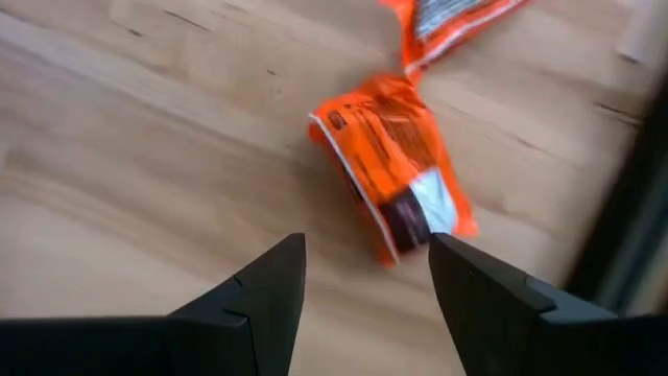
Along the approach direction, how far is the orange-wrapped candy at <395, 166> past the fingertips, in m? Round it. 0.04
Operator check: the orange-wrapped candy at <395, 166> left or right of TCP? right
